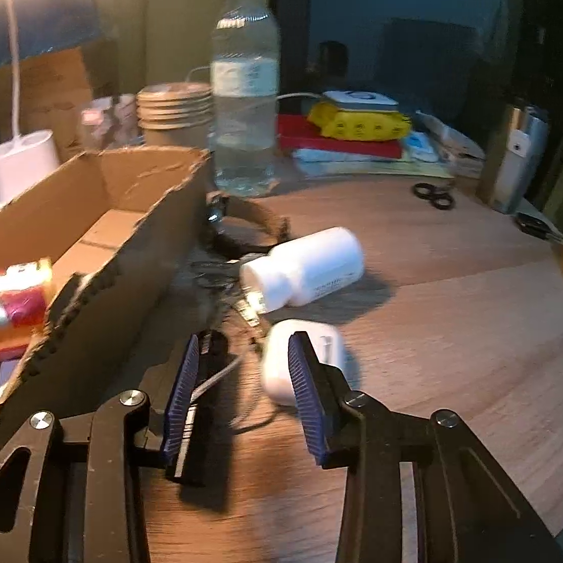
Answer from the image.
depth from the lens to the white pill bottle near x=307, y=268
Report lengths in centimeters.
About 18.4 centimeters.
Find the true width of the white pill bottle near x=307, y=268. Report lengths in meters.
About 0.040 meters.
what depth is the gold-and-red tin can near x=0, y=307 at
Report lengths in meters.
About 0.123 meters.
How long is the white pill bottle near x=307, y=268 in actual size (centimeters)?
About 8.3 centimeters.
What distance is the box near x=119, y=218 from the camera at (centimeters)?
About 27.8 centimeters.
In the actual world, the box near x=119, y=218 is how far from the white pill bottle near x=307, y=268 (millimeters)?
About 187 millimeters.
